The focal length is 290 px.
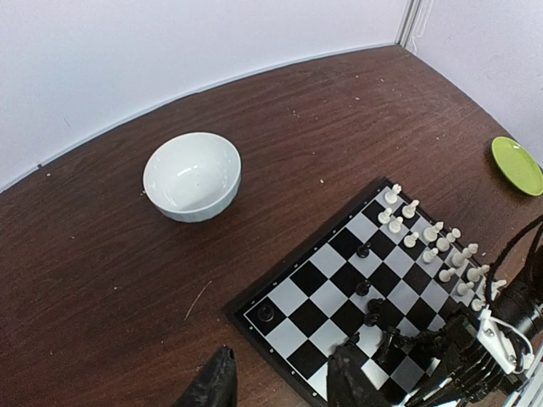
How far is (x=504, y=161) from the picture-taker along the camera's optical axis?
45.1cm

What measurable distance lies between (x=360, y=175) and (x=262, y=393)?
1.039 feet

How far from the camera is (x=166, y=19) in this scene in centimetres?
37.5

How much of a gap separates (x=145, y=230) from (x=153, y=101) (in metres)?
0.280

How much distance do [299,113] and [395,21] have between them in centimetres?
49.8

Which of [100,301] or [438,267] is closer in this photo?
[100,301]

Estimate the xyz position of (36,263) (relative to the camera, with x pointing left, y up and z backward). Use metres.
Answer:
(0.351, -0.074, -0.306)

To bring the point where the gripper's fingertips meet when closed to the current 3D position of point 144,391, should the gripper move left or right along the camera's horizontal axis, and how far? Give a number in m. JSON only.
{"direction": "left", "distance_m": 0.148}

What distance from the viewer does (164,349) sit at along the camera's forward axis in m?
0.273

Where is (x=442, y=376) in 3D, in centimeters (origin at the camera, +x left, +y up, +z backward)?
(-14.4, -14.5, -19.6)

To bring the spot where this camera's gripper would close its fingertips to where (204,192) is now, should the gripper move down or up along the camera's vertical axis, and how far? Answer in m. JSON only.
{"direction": "up", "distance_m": 0.079}

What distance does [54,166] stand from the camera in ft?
1.293

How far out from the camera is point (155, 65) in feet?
1.412

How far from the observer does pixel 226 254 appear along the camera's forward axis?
0.336 meters

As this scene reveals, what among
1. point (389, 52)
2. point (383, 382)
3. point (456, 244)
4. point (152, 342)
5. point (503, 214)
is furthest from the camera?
point (389, 52)

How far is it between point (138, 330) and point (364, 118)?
479 mm

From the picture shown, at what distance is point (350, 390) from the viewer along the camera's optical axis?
0.208ft

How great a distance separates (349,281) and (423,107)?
16.77 inches

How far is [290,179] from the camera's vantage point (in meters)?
0.398

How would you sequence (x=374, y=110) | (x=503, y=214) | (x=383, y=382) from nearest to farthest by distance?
(x=383, y=382), (x=503, y=214), (x=374, y=110)

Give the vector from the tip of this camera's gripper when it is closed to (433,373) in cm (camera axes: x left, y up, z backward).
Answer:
(-13.6, -9.0, -10.8)

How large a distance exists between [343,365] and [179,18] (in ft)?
1.698

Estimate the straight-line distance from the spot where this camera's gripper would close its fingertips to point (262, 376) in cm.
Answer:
21.2

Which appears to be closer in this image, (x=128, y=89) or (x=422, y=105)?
(x=128, y=89)

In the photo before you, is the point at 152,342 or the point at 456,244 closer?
the point at 152,342

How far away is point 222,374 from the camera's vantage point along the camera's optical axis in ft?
0.238

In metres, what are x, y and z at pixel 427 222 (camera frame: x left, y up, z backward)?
(-0.201, -0.014, -0.355)
